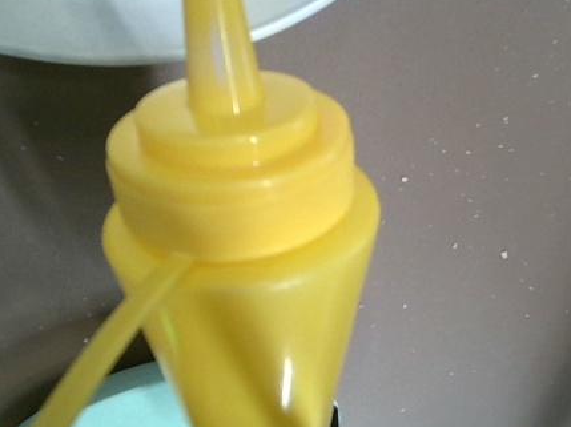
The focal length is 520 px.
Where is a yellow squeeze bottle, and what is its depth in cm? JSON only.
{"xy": [234, 178], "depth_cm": 8.0}
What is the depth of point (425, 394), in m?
0.396
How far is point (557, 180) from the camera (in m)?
0.288
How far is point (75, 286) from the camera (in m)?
0.194
